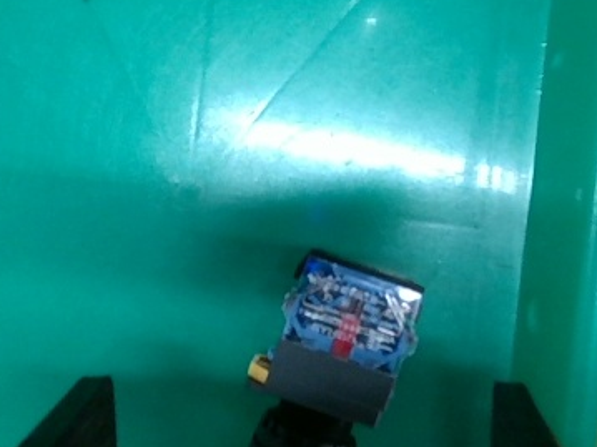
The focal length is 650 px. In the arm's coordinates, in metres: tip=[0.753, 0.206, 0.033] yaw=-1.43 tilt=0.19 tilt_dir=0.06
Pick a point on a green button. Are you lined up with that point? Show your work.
Green button: at (345, 336)
Where the gripper would land: (310, 388)
Offset right in the picture ≈ 0.009 m
Offset up in the picture ≈ 0.014 m
Picture right, in the arm's axes = (cos(yaw), sin(yaw)) = (cos(-1.43), sin(-1.43)) = (0.140, -0.990)
Picture up, in the arm's axes = (-sin(yaw), cos(yaw)) = (0.990, 0.140)
Move = offset right * picture right + offset up * picture up = 0.009 * (0.140, -0.990) + 0.014 * (0.990, 0.140) = (0.015, -0.007) m
Goal = tip + move = (0.753, 0.206) + (0.015, -0.007) = (0.768, 0.199) m
Distance to move = sqrt(0.015^2 + (-0.007)^2) = 0.017 m
Lined up (within 0.02 m)? 0.017 < 0.02, so yes
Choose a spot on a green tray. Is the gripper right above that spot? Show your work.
Green tray: at (148, 12)
Where the gripper would land: (310, 388)
Offset right in the picture ≈ -0.052 m
Offset up in the picture ≈ 0.111 m
Picture right, in the arm's axes = (cos(yaw), sin(yaw)) = (cos(-1.43), sin(-1.43)) = (0.140, -0.990)
Picture up, in the arm's axes = (-sin(yaw), cos(yaw)) = (0.990, 0.140)
Move = offset right * picture right + offset up * picture up = -0.052 * (0.140, -0.990) + 0.111 * (0.990, 0.140) = (0.103, 0.067) m
Goal = tip + move = (0.753, 0.206) + (0.103, 0.067) = (0.856, 0.273) m
Distance to move = sqrt(0.103^2 + 0.067^2) = 0.123 m
Lined up (within 0.02 m)? 0.123 >= 0.02, so no
